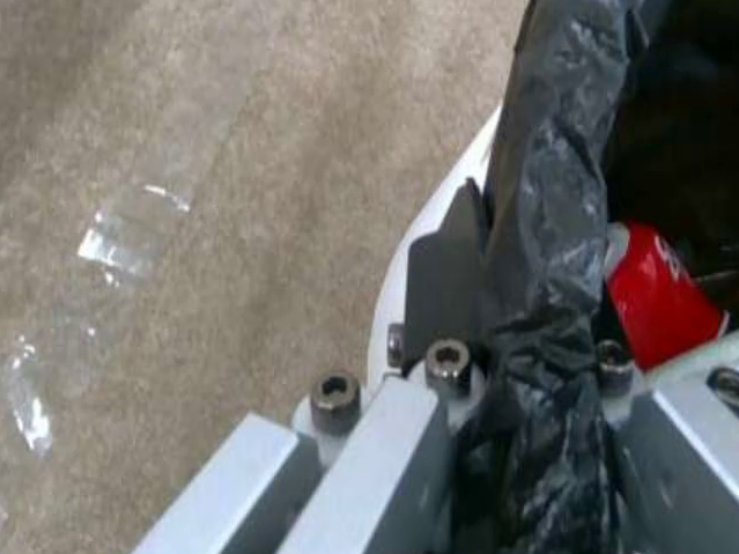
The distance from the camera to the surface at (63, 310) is 41 cm.
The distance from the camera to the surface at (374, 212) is 47 cm.
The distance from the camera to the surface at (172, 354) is 41 cm.
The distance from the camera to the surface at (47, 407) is 39 cm.
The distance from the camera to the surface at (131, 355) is 40 cm.
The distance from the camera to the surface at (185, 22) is 49 cm.
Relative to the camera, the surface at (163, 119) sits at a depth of 46 cm.
